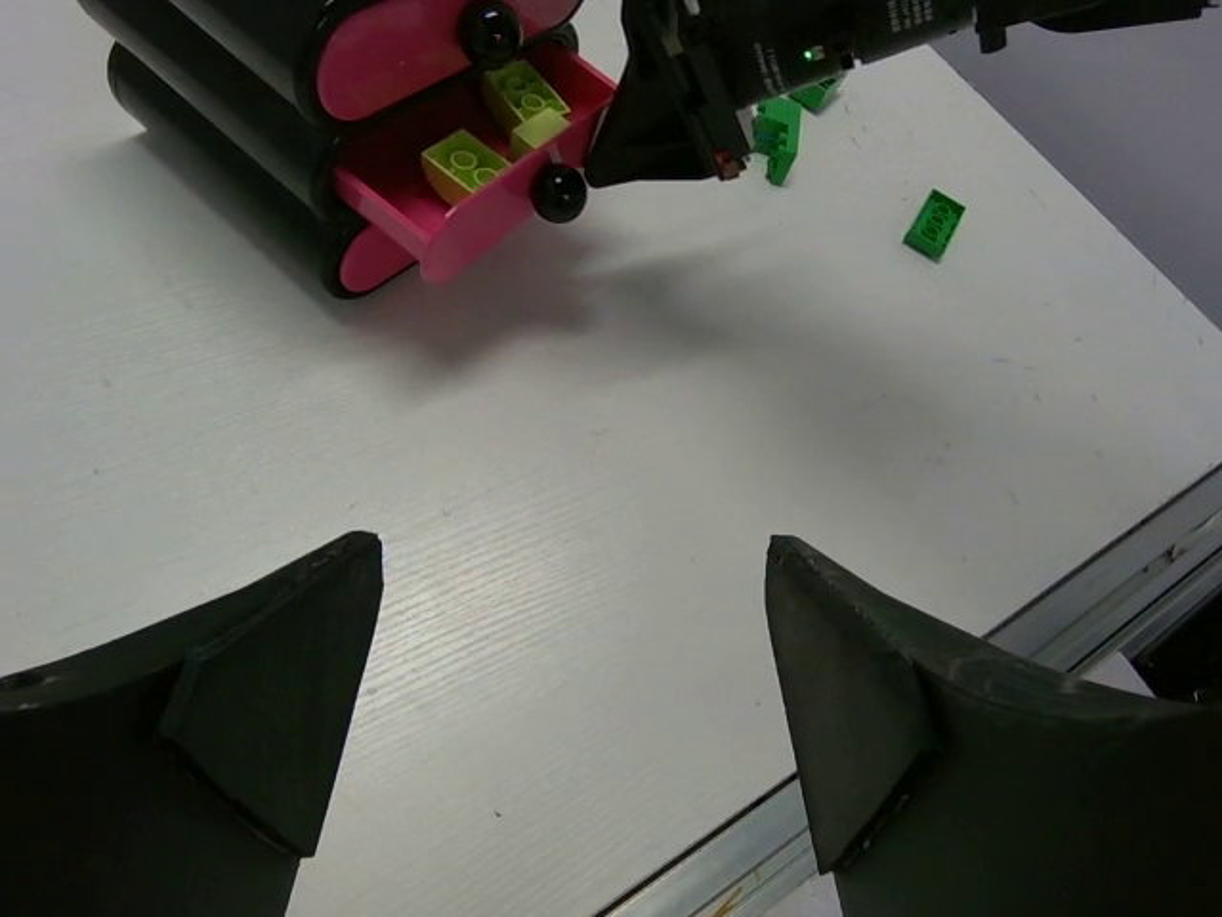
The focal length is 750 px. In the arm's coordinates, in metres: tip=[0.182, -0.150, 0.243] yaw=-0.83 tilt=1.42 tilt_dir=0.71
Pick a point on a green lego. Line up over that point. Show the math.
Green lego: pixel (520, 94)
Where the gripper would land: (465, 752)
Gap right in the image ≈ -0.012 m (measured in the arm's xy plane; from this camera angle, the point appears right of the landing spot)
Gap up in the image ≈ 0.323 m
Image right, in the arm's axes = (cos(yaw), sin(yaw)) = (cos(-0.83), sin(-0.83)) = (0.675, -0.738)
Image up, in the arm's axes = (-sin(yaw), cos(yaw)) = (0.738, 0.675)
Move = gap right × image right + gap up × image up = -0.012 × (0.675, -0.738) + 0.323 × (0.738, 0.675) = (0.230, 0.227) m
Goal = tip + move = (0.182, -0.150) + (0.230, 0.227) = (0.412, 0.077) m
Length of the move = √(0.230² + 0.227²) = 0.323 m
Lined up to begin with (within 0.02 m)? 0.323 ≥ 0.02, so no
